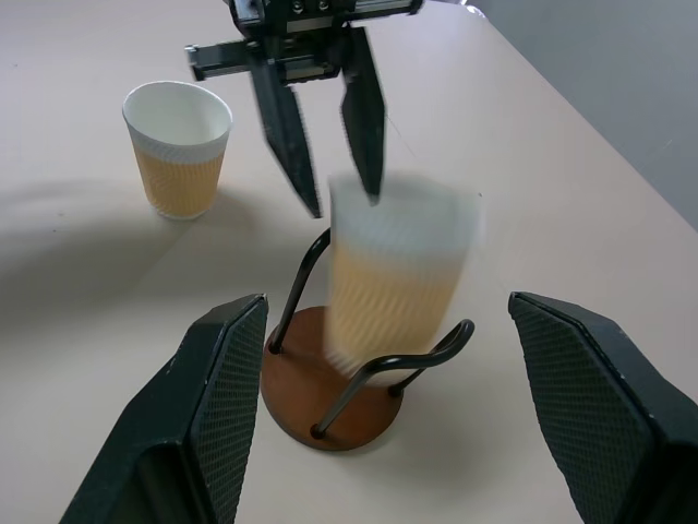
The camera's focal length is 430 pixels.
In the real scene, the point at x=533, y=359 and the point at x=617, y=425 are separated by 2.9 cm, point to point.
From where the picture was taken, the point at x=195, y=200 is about 33.5 cm away.
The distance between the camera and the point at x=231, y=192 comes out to 38.5 cm.
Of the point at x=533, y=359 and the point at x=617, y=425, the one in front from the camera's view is the point at x=617, y=425.
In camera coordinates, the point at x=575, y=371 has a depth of 7.6 cm.
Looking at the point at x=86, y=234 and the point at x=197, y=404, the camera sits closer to the point at x=197, y=404.
